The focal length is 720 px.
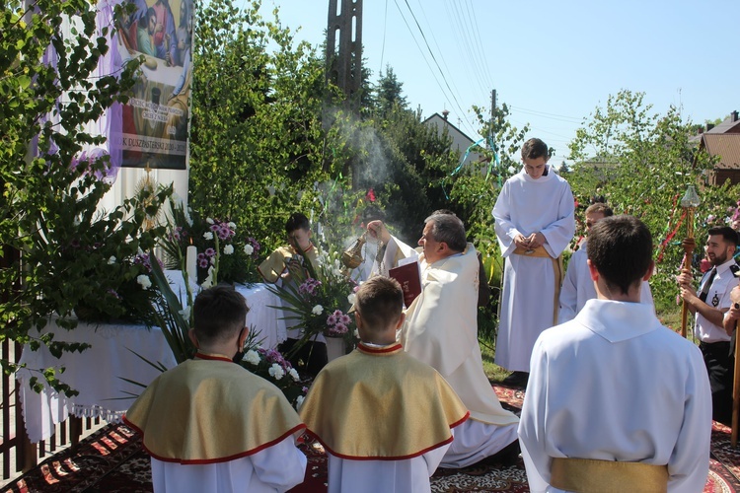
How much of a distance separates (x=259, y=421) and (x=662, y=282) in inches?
294

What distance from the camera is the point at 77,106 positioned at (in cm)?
331

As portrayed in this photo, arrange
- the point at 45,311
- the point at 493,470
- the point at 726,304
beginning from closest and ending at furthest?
the point at 45,311 → the point at 493,470 → the point at 726,304

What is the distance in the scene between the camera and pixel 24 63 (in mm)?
3176

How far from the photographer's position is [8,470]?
4570 mm

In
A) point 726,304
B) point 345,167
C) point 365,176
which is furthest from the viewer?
point 365,176

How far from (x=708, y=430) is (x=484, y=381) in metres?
2.60

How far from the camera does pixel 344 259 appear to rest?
19.7ft

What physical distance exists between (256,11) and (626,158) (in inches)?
251

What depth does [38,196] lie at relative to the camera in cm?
330

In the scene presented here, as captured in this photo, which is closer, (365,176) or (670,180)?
(670,180)

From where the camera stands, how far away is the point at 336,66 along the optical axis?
35.8 ft

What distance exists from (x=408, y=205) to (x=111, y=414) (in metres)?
14.2

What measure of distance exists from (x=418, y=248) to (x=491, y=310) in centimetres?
281

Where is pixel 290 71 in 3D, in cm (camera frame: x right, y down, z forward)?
(-93, -204, 838)

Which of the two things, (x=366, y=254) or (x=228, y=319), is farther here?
(x=366, y=254)

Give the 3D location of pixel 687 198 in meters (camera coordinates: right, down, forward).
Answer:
(2.47, -0.37, 5.58)

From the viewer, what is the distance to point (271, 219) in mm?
7941

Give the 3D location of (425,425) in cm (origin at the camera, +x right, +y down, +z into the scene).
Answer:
(25, 82, 328)

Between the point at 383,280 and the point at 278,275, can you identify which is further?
the point at 278,275

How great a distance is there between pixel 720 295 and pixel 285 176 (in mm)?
4545

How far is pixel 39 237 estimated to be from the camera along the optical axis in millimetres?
3516

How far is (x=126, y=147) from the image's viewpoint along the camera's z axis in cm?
630
